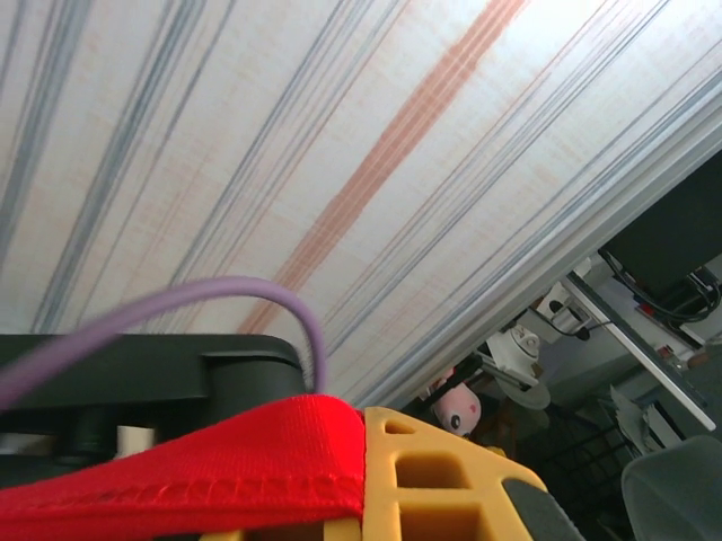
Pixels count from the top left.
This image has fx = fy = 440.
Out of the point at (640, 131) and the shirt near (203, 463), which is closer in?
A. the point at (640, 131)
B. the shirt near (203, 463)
B.
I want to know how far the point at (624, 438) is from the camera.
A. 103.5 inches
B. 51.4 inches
A.
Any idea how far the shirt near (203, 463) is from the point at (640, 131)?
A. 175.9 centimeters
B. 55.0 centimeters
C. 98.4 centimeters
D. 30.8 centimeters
B.
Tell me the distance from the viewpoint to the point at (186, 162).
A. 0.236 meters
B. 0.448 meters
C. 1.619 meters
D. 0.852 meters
B.
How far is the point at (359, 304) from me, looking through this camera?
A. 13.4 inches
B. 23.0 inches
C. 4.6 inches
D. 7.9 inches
B.
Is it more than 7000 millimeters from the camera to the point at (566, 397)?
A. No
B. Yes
A.
